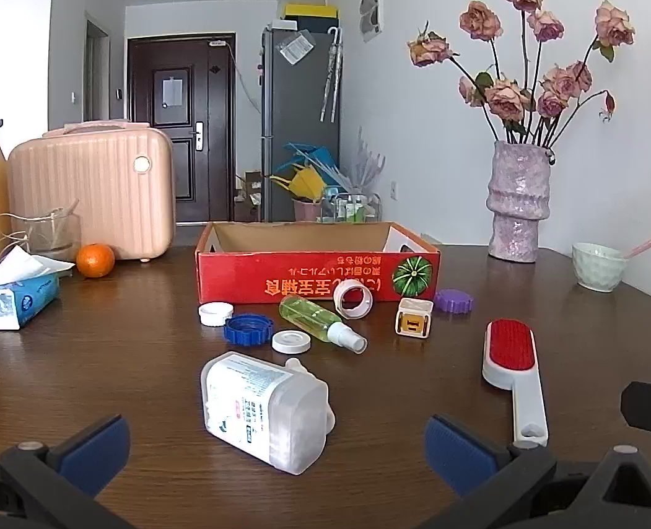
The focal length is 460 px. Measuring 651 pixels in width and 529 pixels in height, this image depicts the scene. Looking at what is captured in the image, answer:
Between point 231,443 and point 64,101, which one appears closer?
point 231,443

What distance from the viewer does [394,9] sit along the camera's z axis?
2.079 m

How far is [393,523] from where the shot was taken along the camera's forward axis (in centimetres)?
25.1

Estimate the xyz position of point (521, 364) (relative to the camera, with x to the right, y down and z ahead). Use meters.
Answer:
(0.188, 0.091, 0.407)

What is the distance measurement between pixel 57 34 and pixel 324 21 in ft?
6.325

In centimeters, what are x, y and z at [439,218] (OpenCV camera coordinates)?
(44.7, -18.4, 177.7)

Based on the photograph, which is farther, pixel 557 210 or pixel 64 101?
pixel 64 101

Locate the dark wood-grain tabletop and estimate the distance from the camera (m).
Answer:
[96, 362], 0.423 m

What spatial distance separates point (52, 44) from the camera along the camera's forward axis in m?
2.428

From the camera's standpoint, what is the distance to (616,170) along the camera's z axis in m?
0.834

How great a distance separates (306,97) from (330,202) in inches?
46.05

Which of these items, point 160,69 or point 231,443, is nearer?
point 231,443

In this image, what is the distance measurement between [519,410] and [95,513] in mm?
352

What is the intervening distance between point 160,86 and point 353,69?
8.659 ft

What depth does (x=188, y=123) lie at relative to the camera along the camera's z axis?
4730 mm

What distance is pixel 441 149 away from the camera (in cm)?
172.6

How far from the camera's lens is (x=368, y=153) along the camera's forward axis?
2.698 meters

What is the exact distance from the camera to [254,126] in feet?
15.996
